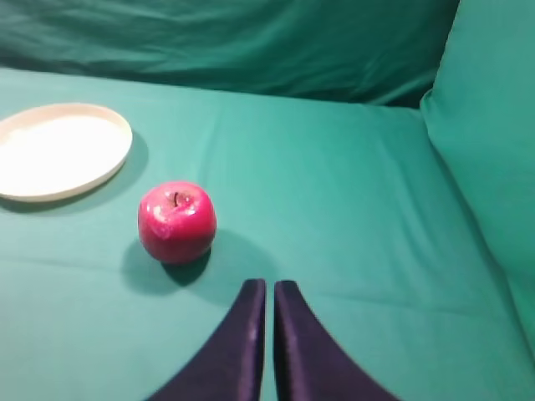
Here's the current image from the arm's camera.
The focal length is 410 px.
The distance between the lens and the plate is 54 cm.
The true width of the apple is 7 cm.
